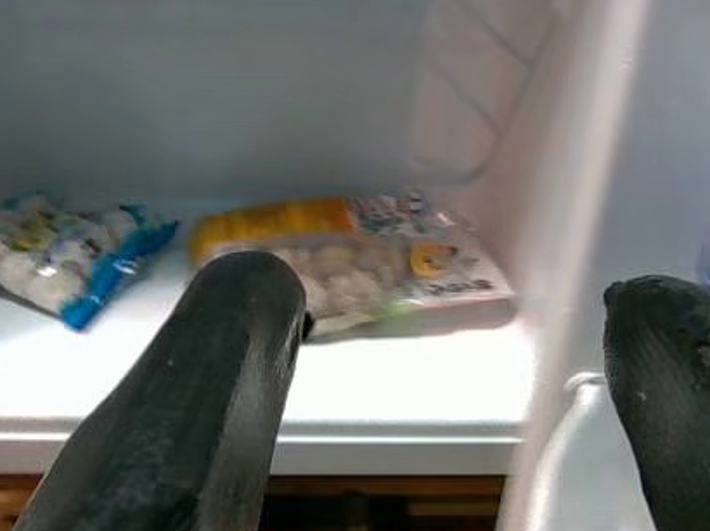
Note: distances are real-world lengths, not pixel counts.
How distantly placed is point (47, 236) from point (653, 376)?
384 millimetres

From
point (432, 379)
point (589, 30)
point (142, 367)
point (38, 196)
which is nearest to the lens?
point (142, 367)

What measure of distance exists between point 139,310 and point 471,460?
0.20m

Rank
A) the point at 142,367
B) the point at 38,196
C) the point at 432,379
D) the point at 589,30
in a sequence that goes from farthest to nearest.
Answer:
1. the point at 38,196
2. the point at 432,379
3. the point at 589,30
4. the point at 142,367

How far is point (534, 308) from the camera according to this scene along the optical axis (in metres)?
0.36

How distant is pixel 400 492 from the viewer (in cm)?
35.5

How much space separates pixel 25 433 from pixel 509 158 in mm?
292

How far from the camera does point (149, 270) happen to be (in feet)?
1.38

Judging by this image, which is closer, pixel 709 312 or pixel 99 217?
pixel 709 312

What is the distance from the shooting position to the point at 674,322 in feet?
0.26

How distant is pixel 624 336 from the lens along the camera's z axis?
9.2cm

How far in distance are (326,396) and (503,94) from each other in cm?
21.7

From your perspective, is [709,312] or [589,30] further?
[589,30]

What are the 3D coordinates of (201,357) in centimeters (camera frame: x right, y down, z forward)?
(-1.5, 0.9, 7.0)

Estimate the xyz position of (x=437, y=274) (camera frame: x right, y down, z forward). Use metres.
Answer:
(0.047, 0.005, 0.400)

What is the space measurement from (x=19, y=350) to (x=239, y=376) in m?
0.34

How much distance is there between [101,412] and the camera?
6.7 cm

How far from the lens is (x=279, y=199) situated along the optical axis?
1.597 ft

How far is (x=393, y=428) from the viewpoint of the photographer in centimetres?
33.4

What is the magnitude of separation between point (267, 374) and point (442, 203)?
1.325 feet

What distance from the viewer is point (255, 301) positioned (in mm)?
83

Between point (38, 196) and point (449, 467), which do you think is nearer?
point (449, 467)

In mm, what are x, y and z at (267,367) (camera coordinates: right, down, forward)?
(-10, 12, 81)
